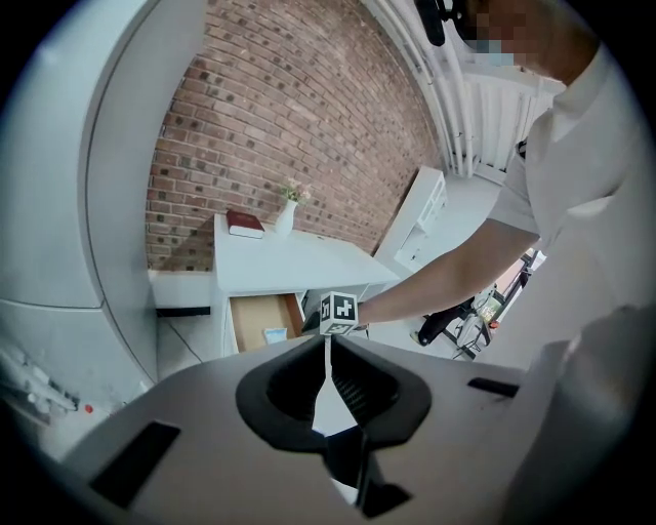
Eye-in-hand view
depth at the brick wall at [297, 132] - 827mm
estimated depth of the surface at [247, 329] - 582mm
the surface at [273, 214] z-depth - 1069mm
the surface at [341, 129] camera depth - 977mm
deeper object, the surface at [380, 255] vs the surface at [359, 213] - the surface at [380, 255]
